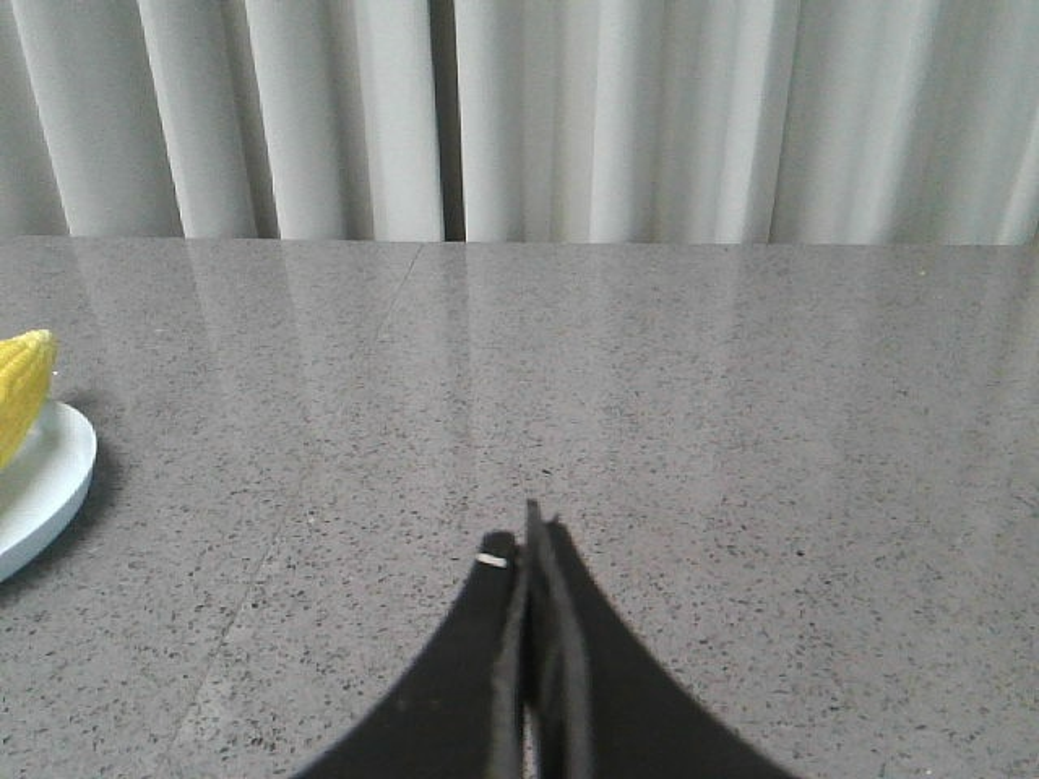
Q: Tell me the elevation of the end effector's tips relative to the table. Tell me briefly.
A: The drop is 157 millimeters.
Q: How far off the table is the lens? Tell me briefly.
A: The camera is at 240 millimeters.
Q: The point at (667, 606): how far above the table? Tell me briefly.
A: Its height is 0 millimeters.
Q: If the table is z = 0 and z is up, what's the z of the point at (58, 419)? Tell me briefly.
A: It's 15 millimeters up.
